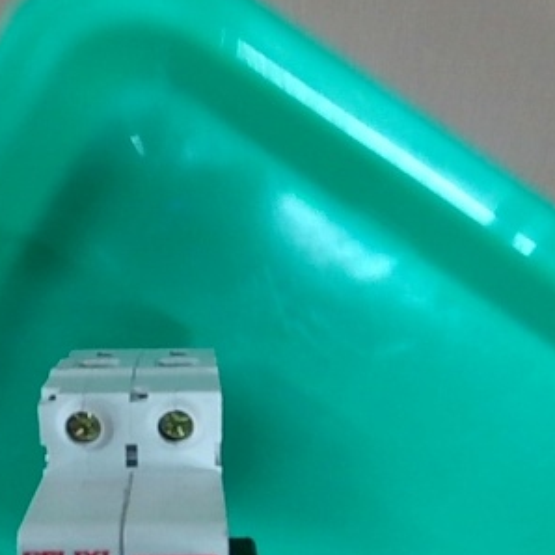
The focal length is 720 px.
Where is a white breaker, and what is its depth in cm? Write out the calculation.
Location: (125, 550)
Endpoints: (19, 546), (228, 546)
Apparent size = 228 - 19 = 209 px
Physical size ≈ 3.8 cm
Depth = focal length × physical size / apparent size = 720 × 3.8 / 209 = 13.1 cm
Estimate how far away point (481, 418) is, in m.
0.198
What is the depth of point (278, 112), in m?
0.169
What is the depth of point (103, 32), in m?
0.166
